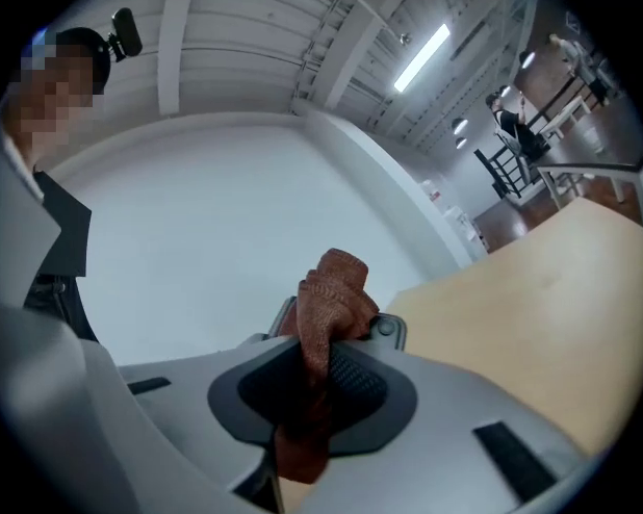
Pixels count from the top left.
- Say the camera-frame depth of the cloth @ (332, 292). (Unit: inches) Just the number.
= 4.0
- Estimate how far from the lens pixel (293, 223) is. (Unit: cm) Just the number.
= 81.7
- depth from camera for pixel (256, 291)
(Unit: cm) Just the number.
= 58.8
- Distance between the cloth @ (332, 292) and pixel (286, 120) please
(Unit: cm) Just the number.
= 187.5
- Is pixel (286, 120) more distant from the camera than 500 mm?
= yes
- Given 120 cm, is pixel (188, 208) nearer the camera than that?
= yes
